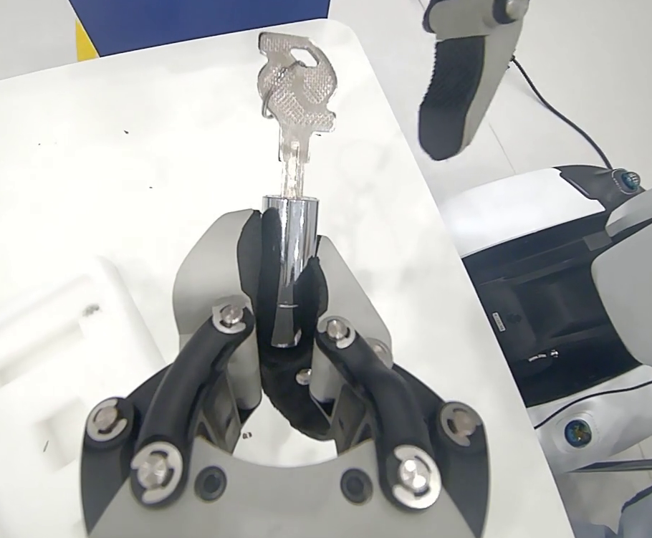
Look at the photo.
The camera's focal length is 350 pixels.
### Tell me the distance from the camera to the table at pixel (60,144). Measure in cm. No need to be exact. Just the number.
39

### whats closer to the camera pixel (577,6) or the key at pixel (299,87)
key at pixel (299,87)

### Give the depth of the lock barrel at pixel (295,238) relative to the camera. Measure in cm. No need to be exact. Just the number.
11

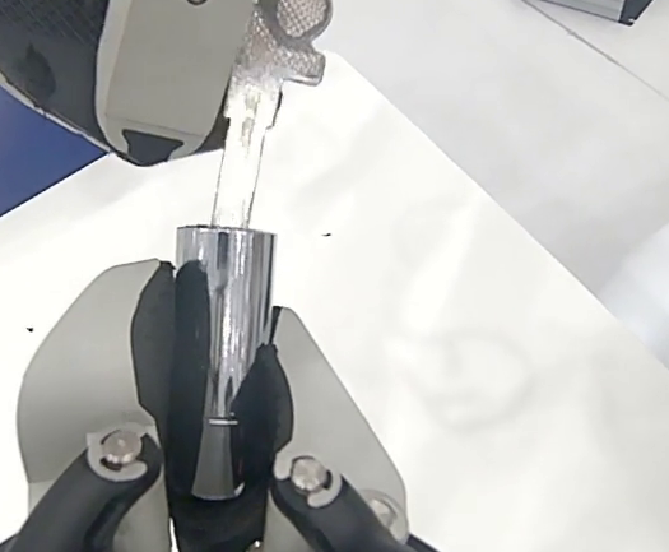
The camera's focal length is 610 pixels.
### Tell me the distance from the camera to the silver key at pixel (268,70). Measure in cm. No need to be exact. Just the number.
12

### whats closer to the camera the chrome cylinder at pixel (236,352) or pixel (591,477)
chrome cylinder at pixel (236,352)

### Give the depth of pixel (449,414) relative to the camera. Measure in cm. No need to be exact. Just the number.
40

